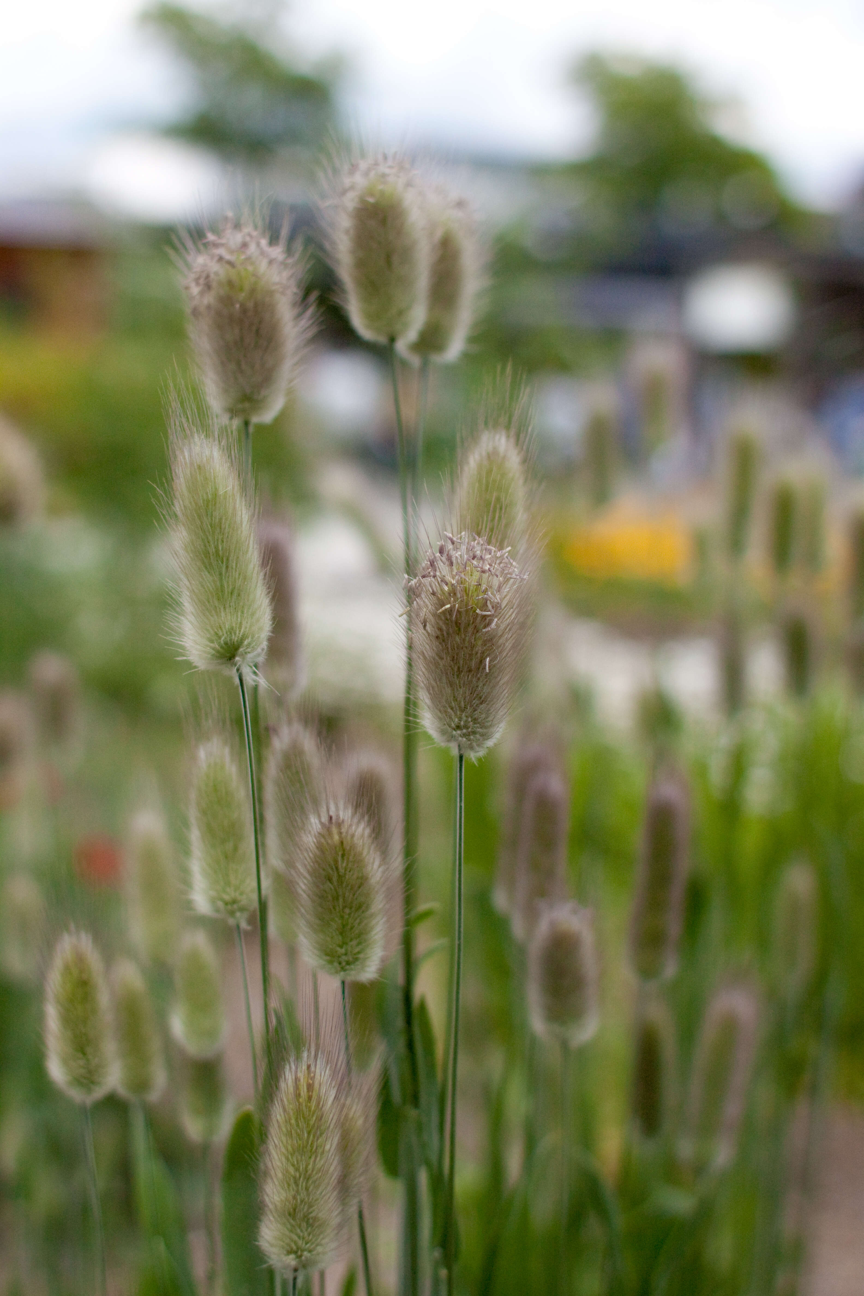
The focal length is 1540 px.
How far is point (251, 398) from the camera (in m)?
0.272
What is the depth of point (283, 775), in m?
0.278
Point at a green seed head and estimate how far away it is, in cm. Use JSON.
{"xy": [215, 555], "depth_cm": 25.1}
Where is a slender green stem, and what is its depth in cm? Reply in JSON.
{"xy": [257, 864], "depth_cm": 26.1}
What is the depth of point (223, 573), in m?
0.251
